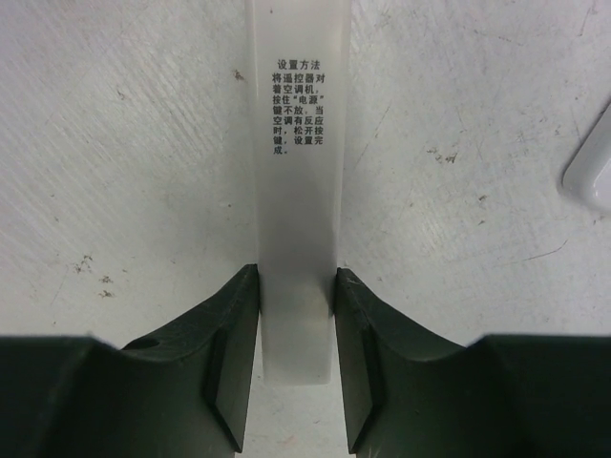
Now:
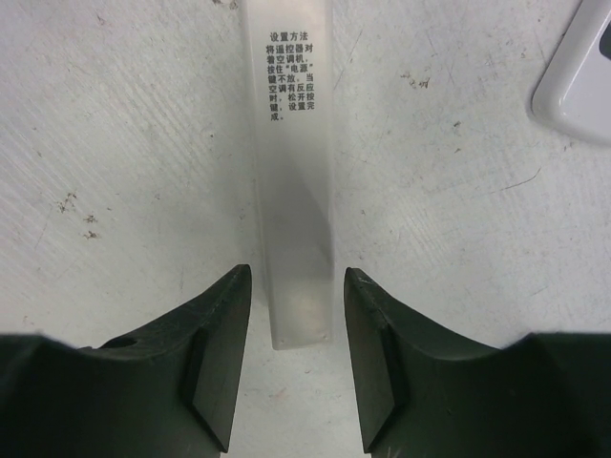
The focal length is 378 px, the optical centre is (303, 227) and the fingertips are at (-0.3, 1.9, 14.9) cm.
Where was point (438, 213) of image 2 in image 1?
[457, 281]
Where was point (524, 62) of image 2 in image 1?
[558, 139]
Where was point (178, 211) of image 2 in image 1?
[193, 274]
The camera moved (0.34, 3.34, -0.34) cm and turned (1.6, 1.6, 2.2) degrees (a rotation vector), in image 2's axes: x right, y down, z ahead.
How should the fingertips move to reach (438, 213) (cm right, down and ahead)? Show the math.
In image 1: (457, 281)
Lens distortion: small
Without the rotation = (457, 281) rotated by (-1.6, -1.6, -2.2) degrees = (448, 285)
Parallax in y = 285 - 213 = 72 px
Pixels from centre = 285 - 227 = 58 px
Depth = (focal length * move down - pixels from centre * move ahead) / parallax = (378 * 3.34 - 58 * (-0.34)) / 72 = (1262.52 - (-19.72)) / 72 = 1282.24 / 72 = 17.8 cm
Right of the camera = (x - centre x) * depth / focal length = (438 - 303) * 17.8 / 378 = 6.4 cm
Down from the camera = (y - centre y) * depth / focal length = (213 - 227) * 17.8 / 378 = -0.7 cm
Offset = (right, down, depth) - fingertips = (6.4, -0.7, 17.8) - (-0.3, 1.9, 14.9) = (6.7, -2.6, 2.9) cm
If I closed now, would that point be between the fingertips? no
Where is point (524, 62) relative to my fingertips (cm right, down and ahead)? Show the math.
In image 1: (558, 139)
Lens distortion: small
Without the rotation = (558, 139) rotated by (-1.6, -1.6, -2.2) degrees = (538, 142)
Parallax in y = 142 - 62 = 80 px
Pixels from centre = 142 - 227 = -85 px
Depth = (focal length * move down - pixels from centre * move ahead) / parallax = (378 * 3.34 - (-85) * (-0.34)) / 80 = (1262.52 - 28.9) / 80 = 1233.62 / 80 = 15.4 cm
Right of the camera ~ 9.2 cm
Down from the camera ~ -6.9 cm
Offset = (right, down, depth) - fingertips = (9.2, -6.9, 15.4) - (-0.3, 1.9, 14.9) = (9.5, -8.8, 0.5) cm
If I closed now, would that point be between the fingertips? no
